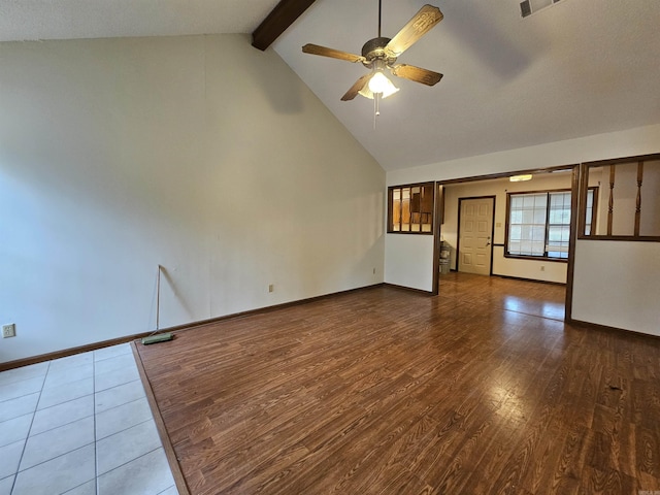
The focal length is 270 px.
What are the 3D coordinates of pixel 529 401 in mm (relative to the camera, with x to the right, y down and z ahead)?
(1523, 1177, 2080)

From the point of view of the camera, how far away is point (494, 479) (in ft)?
4.75

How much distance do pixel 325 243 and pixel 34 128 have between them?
3719mm

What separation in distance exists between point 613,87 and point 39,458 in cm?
562

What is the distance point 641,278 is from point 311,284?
4.29 m

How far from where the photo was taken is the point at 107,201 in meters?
2.94

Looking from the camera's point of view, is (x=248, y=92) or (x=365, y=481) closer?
(x=365, y=481)

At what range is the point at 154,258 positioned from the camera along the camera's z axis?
3252 mm

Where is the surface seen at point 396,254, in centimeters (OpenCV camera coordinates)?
(142, 14, 582)

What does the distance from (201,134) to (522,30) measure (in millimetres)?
3628

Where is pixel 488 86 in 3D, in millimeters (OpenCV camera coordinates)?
(1899, -1937, 3270)

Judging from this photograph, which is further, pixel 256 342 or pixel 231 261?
pixel 231 261

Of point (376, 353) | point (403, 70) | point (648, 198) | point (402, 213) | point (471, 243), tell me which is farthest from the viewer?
point (471, 243)

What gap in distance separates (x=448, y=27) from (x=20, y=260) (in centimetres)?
480

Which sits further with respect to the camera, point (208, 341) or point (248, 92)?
point (248, 92)

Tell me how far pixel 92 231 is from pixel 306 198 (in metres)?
2.80

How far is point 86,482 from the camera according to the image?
57.0 inches

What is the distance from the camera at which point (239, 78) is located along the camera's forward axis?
373 centimetres

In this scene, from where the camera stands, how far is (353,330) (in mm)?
3484

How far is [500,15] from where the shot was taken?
2.54 m

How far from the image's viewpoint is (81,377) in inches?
95.9

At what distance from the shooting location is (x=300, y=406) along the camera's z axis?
203 cm

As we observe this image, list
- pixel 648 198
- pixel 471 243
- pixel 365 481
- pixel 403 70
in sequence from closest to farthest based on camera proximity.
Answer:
pixel 365 481 → pixel 403 70 → pixel 648 198 → pixel 471 243
